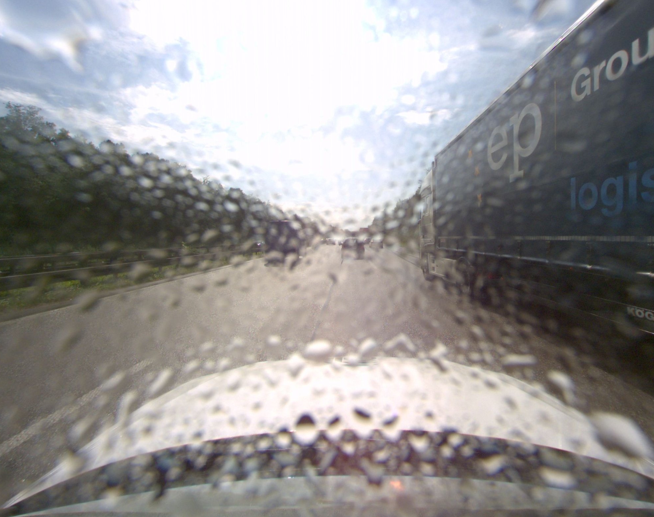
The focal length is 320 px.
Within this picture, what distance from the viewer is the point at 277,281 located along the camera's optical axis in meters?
11.5

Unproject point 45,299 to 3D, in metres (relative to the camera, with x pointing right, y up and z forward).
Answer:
(-6.83, -0.96, 8.38)

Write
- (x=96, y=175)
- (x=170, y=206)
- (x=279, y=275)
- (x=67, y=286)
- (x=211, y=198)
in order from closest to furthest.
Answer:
(x=67, y=286) < (x=279, y=275) < (x=96, y=175) < (x=170, y=206) < (x=211, y=198)

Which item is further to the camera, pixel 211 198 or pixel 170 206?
pixel 211 198

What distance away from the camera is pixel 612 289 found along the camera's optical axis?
3.72m

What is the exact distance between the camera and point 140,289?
10238 millimetres

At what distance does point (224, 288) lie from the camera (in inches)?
404

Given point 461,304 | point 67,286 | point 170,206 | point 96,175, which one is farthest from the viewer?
point 170,206

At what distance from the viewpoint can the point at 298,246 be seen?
20.8 m

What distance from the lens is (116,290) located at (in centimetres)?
1036

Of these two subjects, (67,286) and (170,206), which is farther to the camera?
(170,206)

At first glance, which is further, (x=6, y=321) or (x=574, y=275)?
(x=6, y=321)

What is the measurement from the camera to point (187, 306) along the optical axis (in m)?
7.59

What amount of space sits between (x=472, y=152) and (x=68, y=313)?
9003 millimetres

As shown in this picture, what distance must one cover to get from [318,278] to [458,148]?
6.75 m

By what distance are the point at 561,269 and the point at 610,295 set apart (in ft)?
2.99

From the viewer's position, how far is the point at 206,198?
73.9m

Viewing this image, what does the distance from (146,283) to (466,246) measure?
10.7 meters

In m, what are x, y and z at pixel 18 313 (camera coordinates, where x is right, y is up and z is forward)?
(-6.69, -1.15, 7.55)

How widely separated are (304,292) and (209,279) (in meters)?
5.11

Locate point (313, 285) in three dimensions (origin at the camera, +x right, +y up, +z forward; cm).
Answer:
(-40, -83, 1035)

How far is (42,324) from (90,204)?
52.0m

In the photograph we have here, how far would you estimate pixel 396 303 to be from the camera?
7219 mm
